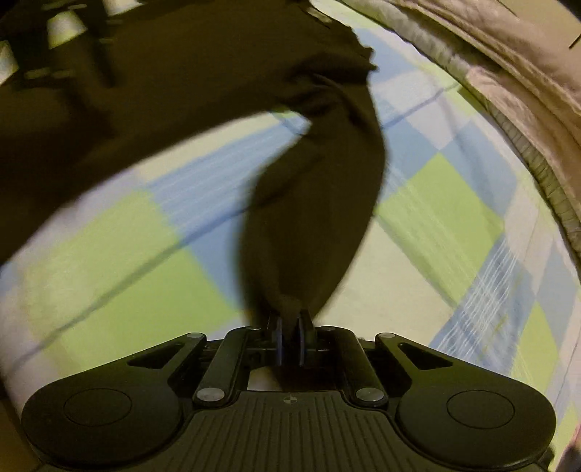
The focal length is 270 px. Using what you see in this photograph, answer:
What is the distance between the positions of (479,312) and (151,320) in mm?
321

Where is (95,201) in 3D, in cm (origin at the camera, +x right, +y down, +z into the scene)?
(-17.3, -4.8, 20.3)

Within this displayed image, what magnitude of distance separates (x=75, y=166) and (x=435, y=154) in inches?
16.14

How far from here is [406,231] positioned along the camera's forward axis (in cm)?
25.4

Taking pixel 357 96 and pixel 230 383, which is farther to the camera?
pixel 357 96

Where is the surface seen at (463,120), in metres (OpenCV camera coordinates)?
(0.291, -0.221, 0.346)

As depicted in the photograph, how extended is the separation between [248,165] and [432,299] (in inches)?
8.44

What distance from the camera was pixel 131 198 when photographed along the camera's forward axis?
0.693 ft

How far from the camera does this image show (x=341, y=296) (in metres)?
0.222

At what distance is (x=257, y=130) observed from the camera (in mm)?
254

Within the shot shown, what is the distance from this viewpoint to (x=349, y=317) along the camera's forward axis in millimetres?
218

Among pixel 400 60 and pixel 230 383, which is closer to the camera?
pixel 230 383

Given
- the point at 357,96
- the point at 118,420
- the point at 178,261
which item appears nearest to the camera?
the point at 118,420

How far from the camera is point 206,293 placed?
202mm

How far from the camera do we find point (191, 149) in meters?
0.235

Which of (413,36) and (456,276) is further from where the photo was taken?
(413,36)

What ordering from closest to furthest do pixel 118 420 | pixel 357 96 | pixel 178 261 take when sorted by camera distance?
pixel 118 420, pixel 178 261, pixel 357 96

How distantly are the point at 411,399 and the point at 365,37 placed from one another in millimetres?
541

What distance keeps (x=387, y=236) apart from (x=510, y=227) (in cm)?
23.3

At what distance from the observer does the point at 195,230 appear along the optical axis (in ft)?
0.701

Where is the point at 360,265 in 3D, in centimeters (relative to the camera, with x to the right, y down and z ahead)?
(6.4, 0.9, 23.4)

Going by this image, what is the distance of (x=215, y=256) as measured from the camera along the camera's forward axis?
211 mm

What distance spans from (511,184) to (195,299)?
0.479m
